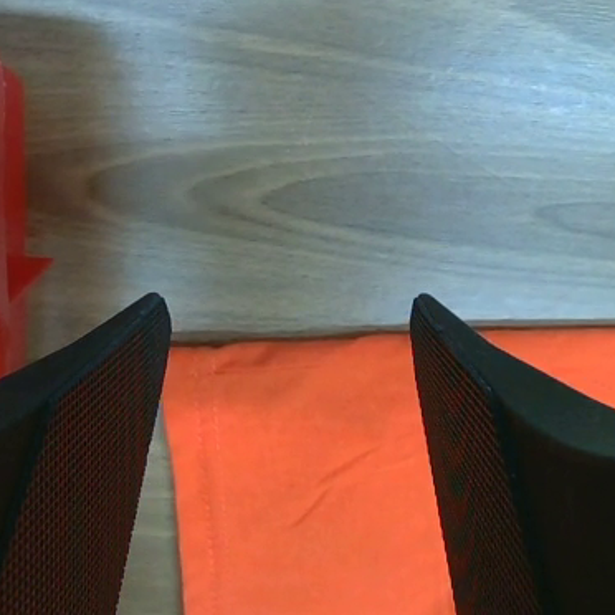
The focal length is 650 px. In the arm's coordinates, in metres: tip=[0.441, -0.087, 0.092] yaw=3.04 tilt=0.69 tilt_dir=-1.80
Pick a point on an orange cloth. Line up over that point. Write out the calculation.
Orange cloth: at (306, 514)
Spot straight below the gripper: (272, 241)
Gap right in the image ≈ 0.011 m
Gap up in the image ≈ -0.107 m
Image right, in the arm's axes = (cos(yaw), sin(yaw)) = (cos(3.04), sin(3.04)) = (-0.995, 0.101)
Image up, in the arm's axes = (-sin(yaw), cos(yaw)) = (-0.101, -0.995)
Move = gap right · image right + gap up · image up = 0.011 · (-0.995, 0.101) + (-0.107) · (-0.101, -0.995) = (0.000, 0.108) m
Target = tip + move = (0.441, -0.087) + (0.000, 0.108) = (0.441, 0.021) m
Length of the move = √(0.000² + 0.108²) = 0.108 m
Lined up to begin with (within 0.02 m)? 0.108 ≥ 0.02, so no
